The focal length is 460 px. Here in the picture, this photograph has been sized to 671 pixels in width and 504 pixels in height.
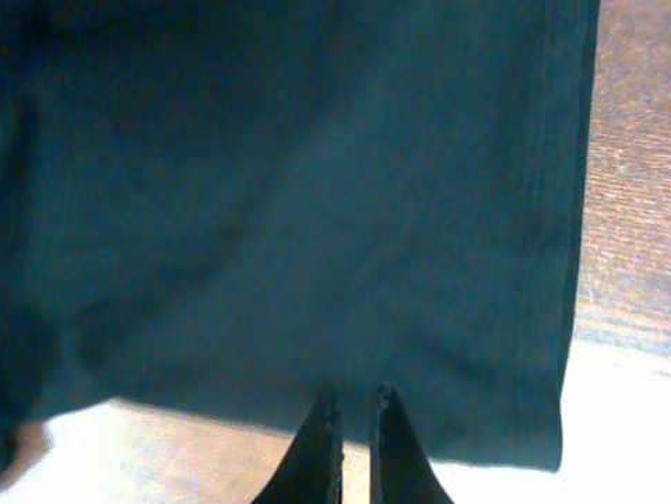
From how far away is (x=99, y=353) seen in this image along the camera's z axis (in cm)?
23.8

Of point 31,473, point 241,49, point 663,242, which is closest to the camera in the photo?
point 663,242

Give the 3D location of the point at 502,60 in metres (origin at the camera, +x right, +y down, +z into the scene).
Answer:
(0.076, -0.087, 0.205)

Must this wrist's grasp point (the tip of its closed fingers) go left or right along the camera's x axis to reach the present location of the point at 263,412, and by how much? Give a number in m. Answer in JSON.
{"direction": "left", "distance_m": 0.036}

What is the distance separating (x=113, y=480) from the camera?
0.245 m

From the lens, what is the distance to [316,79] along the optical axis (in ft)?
0.721

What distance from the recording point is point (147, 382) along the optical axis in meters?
0.233

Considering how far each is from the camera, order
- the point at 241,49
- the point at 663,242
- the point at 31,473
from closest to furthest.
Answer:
1. the point at 663,242
2. the point at 241,49
3. the point at 31,473

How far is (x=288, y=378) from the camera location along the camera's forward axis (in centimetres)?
22.3

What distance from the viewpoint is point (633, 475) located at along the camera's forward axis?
20.1cm

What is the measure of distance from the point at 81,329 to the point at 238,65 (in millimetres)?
161

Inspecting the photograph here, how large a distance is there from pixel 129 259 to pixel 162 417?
8.5cm

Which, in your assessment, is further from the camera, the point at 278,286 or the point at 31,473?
the point at 31,473

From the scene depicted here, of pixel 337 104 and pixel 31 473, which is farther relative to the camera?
pixel 31 473

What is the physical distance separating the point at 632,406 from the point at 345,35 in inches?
8.51

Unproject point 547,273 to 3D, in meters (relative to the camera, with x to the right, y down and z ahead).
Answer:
(0.096, 0.010, 0.203)

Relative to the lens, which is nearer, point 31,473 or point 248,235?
point 248,235

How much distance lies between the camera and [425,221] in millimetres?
212

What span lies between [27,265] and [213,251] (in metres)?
0.108

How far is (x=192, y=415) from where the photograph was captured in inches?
9.14

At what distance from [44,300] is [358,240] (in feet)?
0.572

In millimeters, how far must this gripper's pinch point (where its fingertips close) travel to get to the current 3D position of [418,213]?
134

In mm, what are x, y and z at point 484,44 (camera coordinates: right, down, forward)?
(68, -95, 206)

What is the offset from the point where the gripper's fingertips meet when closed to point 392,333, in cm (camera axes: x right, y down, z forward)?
(2.6, 0.4, 12.0)

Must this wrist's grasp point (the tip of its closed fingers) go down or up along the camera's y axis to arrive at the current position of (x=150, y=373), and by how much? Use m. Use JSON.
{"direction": "down", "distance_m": 0.027}

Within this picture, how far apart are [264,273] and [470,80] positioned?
13.3cm

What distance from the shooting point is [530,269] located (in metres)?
0.204
